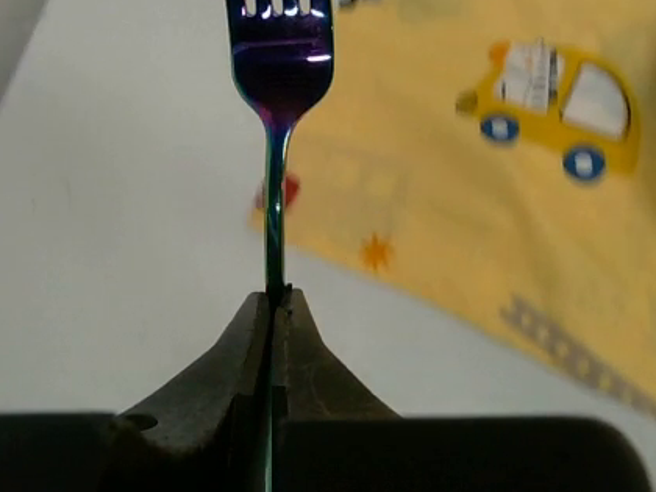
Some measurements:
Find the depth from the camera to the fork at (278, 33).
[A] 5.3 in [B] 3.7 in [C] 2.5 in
[A]
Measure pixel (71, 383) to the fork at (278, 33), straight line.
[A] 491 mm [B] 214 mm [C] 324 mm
[C]
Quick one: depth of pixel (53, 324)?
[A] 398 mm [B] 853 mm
[A]
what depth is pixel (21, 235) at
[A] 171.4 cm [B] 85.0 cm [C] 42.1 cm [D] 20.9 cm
[C]
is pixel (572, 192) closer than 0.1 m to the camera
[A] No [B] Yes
[A]
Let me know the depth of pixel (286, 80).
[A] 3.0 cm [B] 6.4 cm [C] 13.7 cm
[C]
